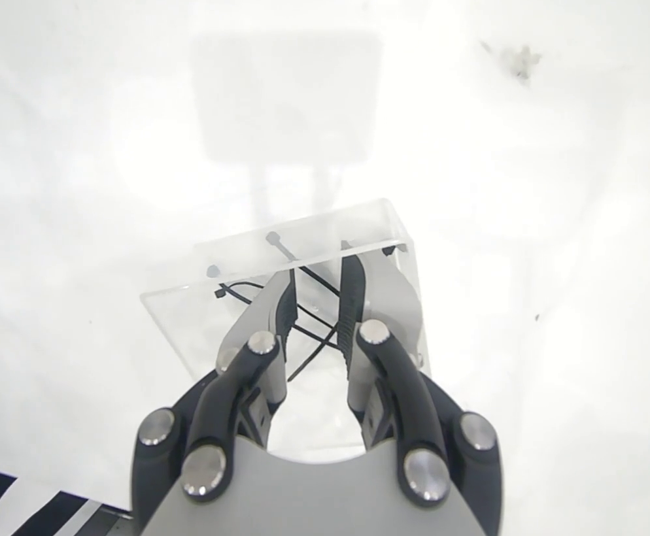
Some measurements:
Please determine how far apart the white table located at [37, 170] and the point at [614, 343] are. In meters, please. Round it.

0.29 m

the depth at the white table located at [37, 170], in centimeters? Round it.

13 cm

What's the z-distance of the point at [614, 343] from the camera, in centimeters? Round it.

15 cm

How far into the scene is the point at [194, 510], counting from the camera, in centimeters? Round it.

5 cm

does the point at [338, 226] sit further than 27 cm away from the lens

no

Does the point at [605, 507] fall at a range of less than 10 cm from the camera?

no

